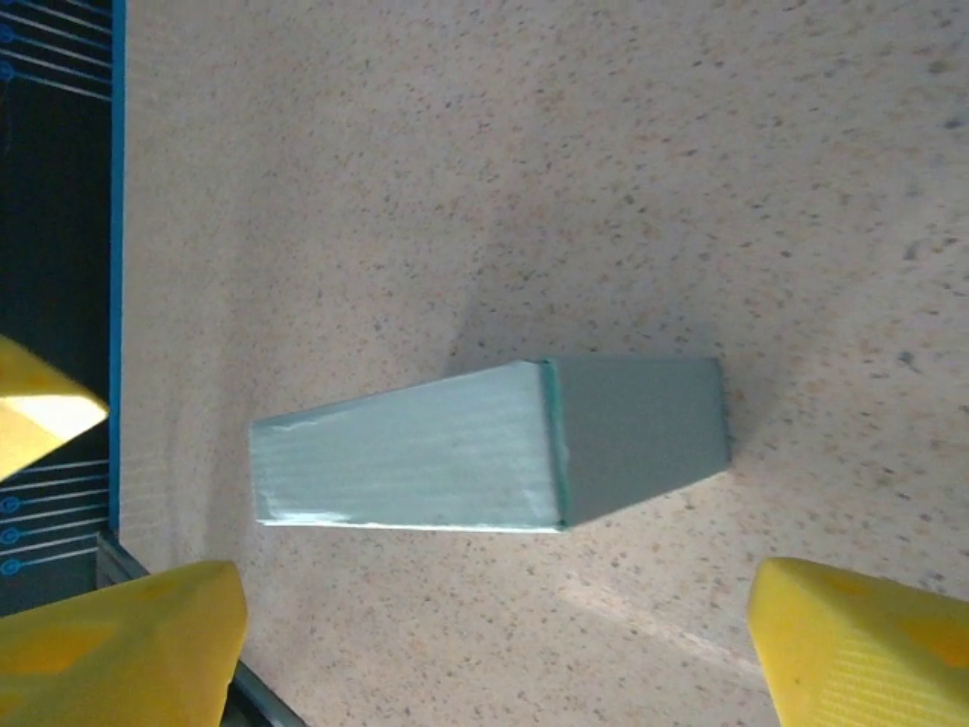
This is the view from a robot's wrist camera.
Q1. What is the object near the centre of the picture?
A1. It is a pale grey-green rectangular box.

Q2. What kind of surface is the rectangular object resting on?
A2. It is resting on a beige speckled surface.

Q3. How much further along its pointing direction must the tool tip go to reach the level of the box near (x=485, y=447)? [cm] Tell me briefly.
A3. About 5.9 centimeters, forward only.

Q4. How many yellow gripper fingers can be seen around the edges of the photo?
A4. Three

